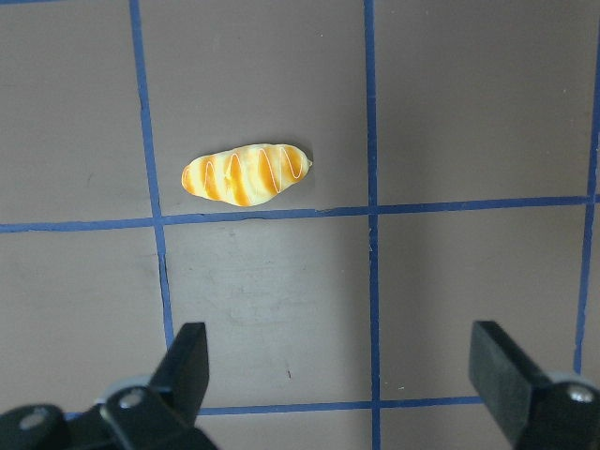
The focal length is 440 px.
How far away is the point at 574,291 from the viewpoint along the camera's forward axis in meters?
0.506

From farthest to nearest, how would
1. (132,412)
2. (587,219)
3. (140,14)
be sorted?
(587,219) → (140,14) → (132,412)

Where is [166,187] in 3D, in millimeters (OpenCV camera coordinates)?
(-156, -40, 485)

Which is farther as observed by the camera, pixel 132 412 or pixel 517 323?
pixel 517 323

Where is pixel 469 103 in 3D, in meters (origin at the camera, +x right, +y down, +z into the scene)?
(0.172, -0.128, 0.466)

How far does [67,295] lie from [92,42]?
0.284 meters

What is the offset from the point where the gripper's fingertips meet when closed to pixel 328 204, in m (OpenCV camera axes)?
(0.012, -0.059, 0.329)

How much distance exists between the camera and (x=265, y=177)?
0.444 m

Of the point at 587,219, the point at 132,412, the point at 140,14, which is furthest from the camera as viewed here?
the point at 587,219

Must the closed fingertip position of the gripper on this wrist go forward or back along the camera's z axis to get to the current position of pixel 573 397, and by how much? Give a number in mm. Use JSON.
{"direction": "back", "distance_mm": 63}

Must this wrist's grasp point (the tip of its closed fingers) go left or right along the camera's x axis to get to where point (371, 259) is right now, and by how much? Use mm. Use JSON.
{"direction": "right", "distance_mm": 61}

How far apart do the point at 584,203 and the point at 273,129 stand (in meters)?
0.354

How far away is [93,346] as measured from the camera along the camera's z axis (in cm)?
52.3

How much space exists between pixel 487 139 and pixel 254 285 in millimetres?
305

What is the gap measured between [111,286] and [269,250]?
0.190m

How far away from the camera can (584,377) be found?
52.7cm

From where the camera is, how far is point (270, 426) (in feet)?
1.779

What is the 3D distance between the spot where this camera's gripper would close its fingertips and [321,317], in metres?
0.362

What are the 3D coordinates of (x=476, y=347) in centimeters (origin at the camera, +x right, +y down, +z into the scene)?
(5.3, 3.9, 13.8)

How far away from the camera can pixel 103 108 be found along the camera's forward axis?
1.540ft

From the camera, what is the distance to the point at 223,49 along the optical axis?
1.499 ft

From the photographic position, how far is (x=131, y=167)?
1.580 feet

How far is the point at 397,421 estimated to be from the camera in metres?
0.540

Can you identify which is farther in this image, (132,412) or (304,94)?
(304,94)

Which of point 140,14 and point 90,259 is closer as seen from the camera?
point 140,14

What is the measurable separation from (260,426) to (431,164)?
1.233 feet

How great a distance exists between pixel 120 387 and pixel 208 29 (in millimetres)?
428
